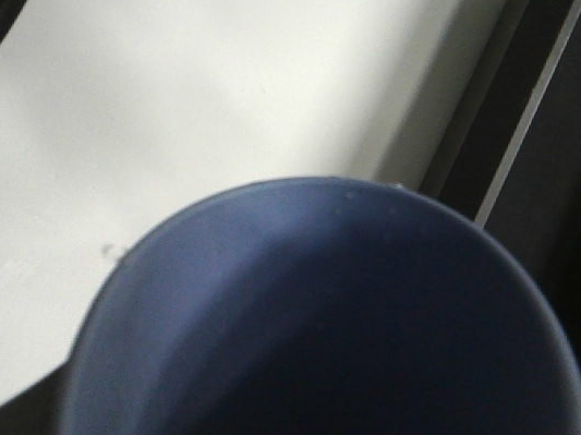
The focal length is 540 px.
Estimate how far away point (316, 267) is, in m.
0.111
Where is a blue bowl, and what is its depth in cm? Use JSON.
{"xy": [302, 322], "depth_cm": 11.7}
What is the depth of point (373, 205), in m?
0.103
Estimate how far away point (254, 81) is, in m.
0.335
